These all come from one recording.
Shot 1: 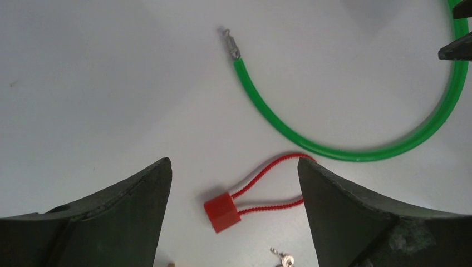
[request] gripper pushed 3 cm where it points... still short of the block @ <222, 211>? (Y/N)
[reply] N
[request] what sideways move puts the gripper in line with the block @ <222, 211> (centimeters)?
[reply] 1.4 cm to the left
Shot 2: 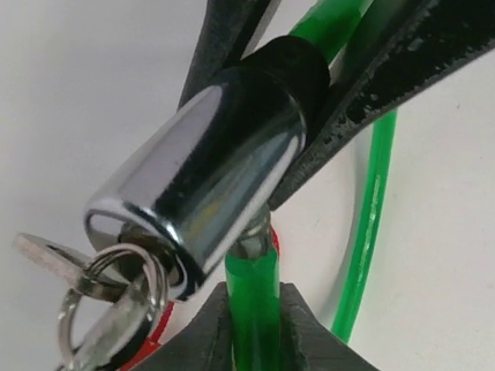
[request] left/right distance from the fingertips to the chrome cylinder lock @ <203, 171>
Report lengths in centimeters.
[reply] 0.8 cm to the left
